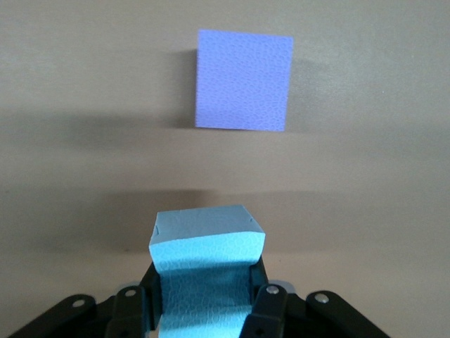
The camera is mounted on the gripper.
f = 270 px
Operator: Tell me the width of the purple block at (242, 67) in the real world. No need to be exact.
Robot: 6 cm.
Operator: From where this photo was taken, how far away is the blue block at (204, 248)? No need to be exact.
Robot: 14 cm.
